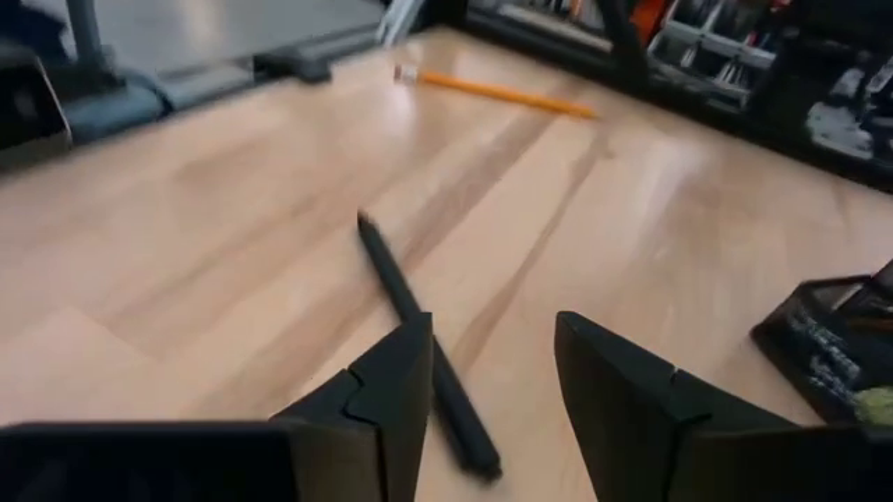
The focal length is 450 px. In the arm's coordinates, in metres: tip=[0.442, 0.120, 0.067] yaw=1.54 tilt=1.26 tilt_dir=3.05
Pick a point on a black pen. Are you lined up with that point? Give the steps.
Black pen: pixel (466, 434)
Going straight down, the gripper lands at: (440, 465)
Error right in the image ≈ 0.008 m
Error up in the image ≈ 0.009 m
Image right, in the arm's axes = (cos(yaw), sin(yaw)) = (cos(1.54), sin(1.54)) = (0.031, 1.000)
Image up, in the arm's axes = (-sin(yaw), cos(yaw)) = (-1.000, 0.031)
Move = error right * image right + error up * image up = 0.008 * (0.031, 1.000) + 0.009 * (-1.000, 0.031) = (-0.009, 0.008) m
Goal = tip + move = (0.442, 0.120) + (-0.009, 0.008) = (0.433, 0.128) m
Length of the move = sqrt((-0.009)^2 + 0.008^2) = 0.012 m
Lined up (within 0.02 m)? 0.012 < 0.02, so yes
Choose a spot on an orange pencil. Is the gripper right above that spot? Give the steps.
Orange pencil: pixel (408, 74)
Going straight down, the gripper lands at: (440, 465)
Error right in the image ≈ -0.037 m
Error up in the image ≈ 0.329 m
Image right, in the arm's axes = (cos(yaw), sin(yaw)) = (cos(1.54), sin(1.54)) = (0.031, 1.000)
Image up, in the arm's axes = (-sin(yaw), cos(yaw)) = (-1.000, 0.031)
Move = error right * image right + error up * image up = -0.037 * (0.031, 1.000) + 0.329 * (-1.000, 0.031) = (-0.330, -0.027) m
Goal = tip + move = (0.442, 0.120) + (-0.330, -0.027) = (0.112, 0.093) m
Length of the move = sqrt((-0.330)^2 + (-0.027)^2) = 0.331 m
Lined up (within 0.02 m)? 0.331 >= 0.02, so no
